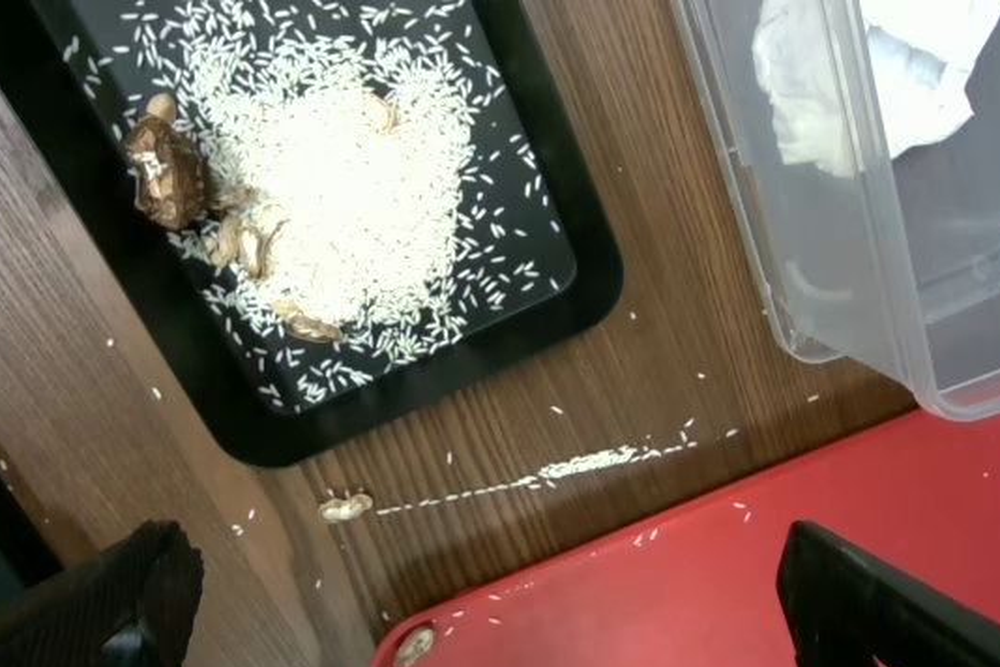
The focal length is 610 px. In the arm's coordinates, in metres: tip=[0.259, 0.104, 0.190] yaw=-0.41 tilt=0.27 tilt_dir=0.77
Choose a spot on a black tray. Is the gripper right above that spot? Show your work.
Black tray: at (266, 437)
Where the gripper would land: (443, 322)
Error right in the picture ≈ -0.082 m
Error up in the picture ≈ -0.051 m
Picture right, in the arm's axes = (cos(yaw), sin(yaw)) = (cos(-0.41), sin(-0.41)) = (0.917, -0.399)
Picture up, in the arm's axes = (-sin(yaw), cos(yaw)) = (0.399, 0.917)
Move = error right * picture right + error up * picture up = -0.082 * (0.917, -0.399) + (-0.051) * (0.399, 0.917) = (-0.096, -0.014) m
Target = tip + move = (0.259, 0.104) + (-0.096, -0.014) = (0.163, 0.090) m
Length of the move = sqrt((-0.096)^2 + (-0.014)^2) = 0.097 m
Lined up (within 0.02 m)? 0.097 >= 0.02, so no
